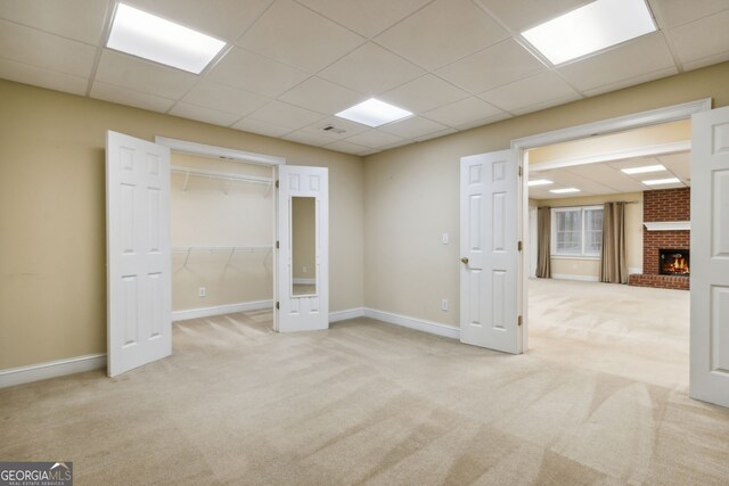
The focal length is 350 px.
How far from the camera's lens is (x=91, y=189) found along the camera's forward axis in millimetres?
3281

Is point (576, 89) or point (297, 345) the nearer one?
point (576, 89)

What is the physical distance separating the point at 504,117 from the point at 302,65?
7.49 feet

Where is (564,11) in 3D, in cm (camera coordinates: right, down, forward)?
(116, -135, 202)

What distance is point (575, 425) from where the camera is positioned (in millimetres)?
2281

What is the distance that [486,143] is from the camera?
158 inches

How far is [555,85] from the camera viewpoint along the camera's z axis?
298 cm

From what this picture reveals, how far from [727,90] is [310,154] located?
422 cm

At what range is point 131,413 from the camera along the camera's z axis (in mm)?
2428

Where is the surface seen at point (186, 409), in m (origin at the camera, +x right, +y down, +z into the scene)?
(-1.28, 1.20, 2.50)

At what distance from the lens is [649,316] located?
5.47 meters

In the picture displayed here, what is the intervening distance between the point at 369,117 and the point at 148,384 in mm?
3326

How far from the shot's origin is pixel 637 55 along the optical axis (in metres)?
2.48

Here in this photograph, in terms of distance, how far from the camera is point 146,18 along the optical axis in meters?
2.15

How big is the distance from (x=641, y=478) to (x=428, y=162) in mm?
3712

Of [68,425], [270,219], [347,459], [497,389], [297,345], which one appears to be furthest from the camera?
[270,219]

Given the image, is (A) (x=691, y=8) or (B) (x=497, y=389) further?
(B) (x=497, y=389)

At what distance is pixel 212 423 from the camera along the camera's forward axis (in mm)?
2297

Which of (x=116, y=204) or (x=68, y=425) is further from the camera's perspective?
(x=116, y=204)

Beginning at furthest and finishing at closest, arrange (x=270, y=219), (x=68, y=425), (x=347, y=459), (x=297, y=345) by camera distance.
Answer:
1. (x=270, y=219)
2. (x=297, y=345)
3. (x=68, y=425)
4. (x=347, y=459)

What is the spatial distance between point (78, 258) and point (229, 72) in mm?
2236

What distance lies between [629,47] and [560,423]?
259 centimetres

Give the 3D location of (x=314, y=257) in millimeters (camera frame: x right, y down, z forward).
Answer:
(-684, 204, 4793)
